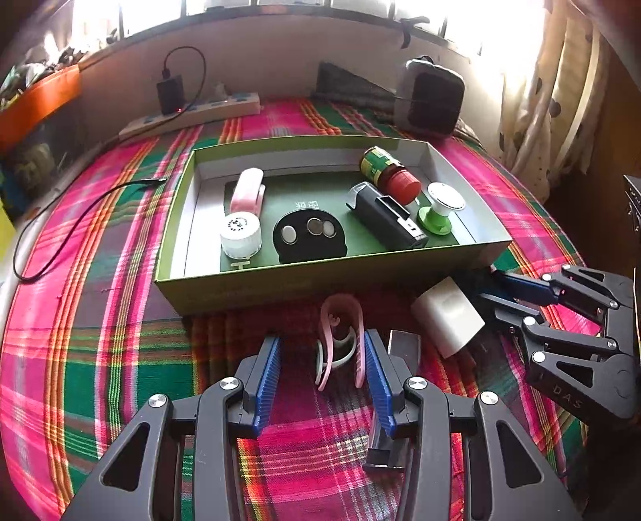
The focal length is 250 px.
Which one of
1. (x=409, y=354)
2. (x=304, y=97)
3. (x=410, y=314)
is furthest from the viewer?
(x=304, y=97)

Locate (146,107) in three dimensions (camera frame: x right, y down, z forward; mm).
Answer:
(-352, -334, 322)

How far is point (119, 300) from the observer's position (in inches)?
5.07

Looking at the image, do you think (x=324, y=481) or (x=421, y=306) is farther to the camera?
(x=421, y=306)

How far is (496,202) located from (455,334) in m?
0.23

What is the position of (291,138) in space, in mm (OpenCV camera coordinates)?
(-25, -120, 199)

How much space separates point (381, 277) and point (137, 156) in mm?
353

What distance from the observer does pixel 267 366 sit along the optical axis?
0.297 feet

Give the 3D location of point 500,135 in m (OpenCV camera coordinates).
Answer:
(0.430, -0.326, 0.402)

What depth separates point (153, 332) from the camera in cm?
12.0

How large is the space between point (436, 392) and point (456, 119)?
425 millimetres

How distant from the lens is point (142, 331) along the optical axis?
119 mm

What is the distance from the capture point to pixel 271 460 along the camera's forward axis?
3.56 inches

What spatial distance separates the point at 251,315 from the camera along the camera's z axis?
13.4 centimetres

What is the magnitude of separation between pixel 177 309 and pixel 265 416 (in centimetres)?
8.2

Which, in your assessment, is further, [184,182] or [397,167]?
[397,167]

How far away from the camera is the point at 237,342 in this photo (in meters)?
0.12

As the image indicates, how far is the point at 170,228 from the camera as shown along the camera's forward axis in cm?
12.5

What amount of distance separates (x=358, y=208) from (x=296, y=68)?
401mm

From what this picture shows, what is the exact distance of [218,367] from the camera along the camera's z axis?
11.5cm

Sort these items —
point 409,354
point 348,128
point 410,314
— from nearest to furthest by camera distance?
point 409,354, point 410,314, point 348,128

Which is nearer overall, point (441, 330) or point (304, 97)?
point (441, 330)

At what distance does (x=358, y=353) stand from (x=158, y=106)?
21.72 inches
